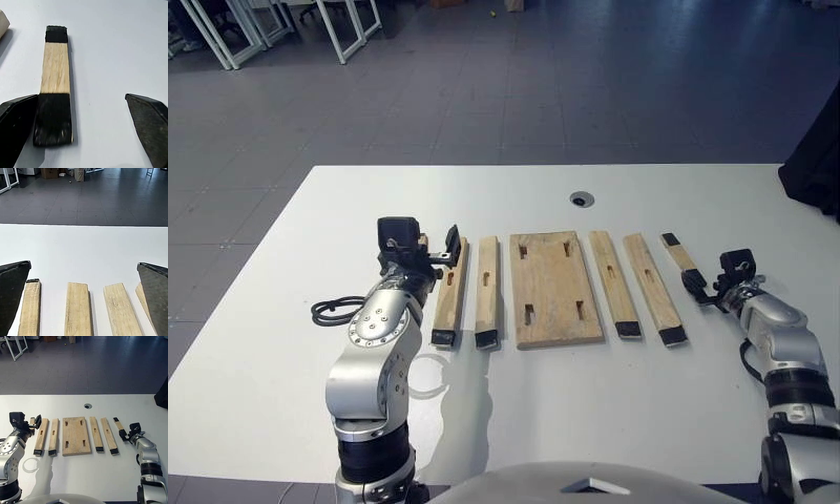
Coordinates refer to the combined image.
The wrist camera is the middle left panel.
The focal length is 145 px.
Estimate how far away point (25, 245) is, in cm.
37.3
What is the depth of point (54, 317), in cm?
22.3
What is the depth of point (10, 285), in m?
0.07
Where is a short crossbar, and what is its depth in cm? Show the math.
Location: (28, 320)
Endpoints: (19, 322), (39, 323)
Apparent size = sqrt((39 - 19)^2 + (323 - 322)^2) = 20 px
True size ≈ 2.7 cm
Distance from the camera = focal length * true size / apparent size = 145 * 2.7 / 20 = 19.6 cm
